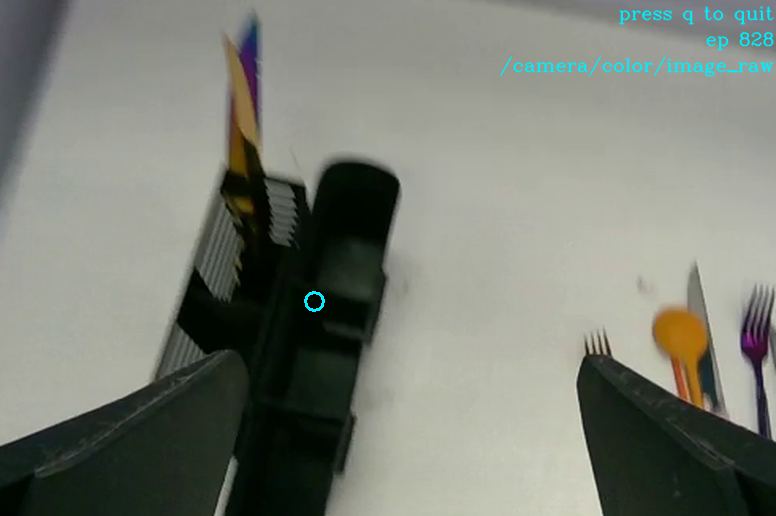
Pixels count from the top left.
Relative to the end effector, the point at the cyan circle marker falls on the left.
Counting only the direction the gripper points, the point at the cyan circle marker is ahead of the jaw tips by 15.0cm.
